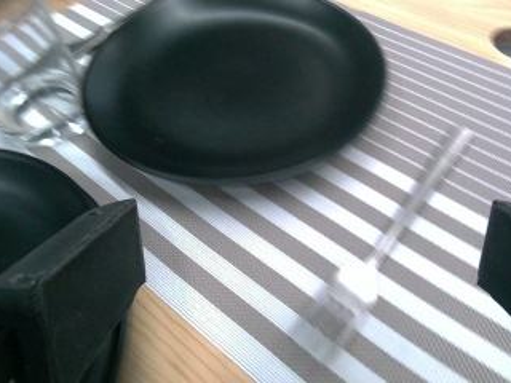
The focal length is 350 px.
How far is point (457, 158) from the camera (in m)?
0.232
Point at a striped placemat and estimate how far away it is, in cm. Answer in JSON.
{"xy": [248, 244], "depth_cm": 19.9}
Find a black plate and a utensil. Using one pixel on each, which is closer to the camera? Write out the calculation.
Black plate: at (233, 83), depth: about 26.1 cm
Utensil: at (337, 315), depth: about 17.8 cm
Comparison: 17.8 < 26.1
Closer: utensil
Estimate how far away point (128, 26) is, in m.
0.274
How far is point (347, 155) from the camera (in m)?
0.233
